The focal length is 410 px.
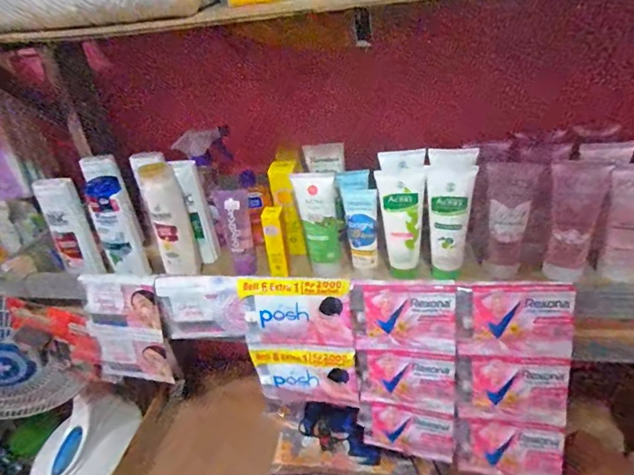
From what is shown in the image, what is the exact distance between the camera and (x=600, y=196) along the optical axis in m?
0.482

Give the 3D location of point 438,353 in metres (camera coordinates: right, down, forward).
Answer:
(0.133, 0.126, 0.467)

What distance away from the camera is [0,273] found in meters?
0.594

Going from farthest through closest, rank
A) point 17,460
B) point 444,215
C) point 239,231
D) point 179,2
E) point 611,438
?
point 17,460
point 611,438
point 239,231
point 444,215
point 179,2

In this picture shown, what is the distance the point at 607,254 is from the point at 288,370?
0.415m

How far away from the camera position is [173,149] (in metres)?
0.644

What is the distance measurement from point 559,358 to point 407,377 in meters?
0.157

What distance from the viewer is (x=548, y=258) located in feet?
1.748

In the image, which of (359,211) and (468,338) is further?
(359,211)

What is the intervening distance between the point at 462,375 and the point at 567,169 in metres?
0.261

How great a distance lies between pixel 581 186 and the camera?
48.0 centimetres

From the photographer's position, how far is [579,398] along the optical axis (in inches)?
26.21

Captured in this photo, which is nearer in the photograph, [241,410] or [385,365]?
[385,365]

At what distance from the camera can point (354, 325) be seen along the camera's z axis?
1.559 ft

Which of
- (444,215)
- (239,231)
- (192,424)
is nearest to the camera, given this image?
(444,215)

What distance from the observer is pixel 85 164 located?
0.646 meters

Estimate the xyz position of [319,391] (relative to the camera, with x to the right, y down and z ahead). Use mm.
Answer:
(2, 191, 532)

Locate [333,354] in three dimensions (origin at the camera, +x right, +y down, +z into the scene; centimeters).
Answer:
(1.9, 13.8, 50.1)

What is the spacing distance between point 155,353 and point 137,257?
6.05 inches

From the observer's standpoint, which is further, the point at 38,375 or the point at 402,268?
the point at 38,375

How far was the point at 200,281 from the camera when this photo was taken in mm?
496

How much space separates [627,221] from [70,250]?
0.741 metres

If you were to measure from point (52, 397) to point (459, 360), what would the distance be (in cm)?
83.5
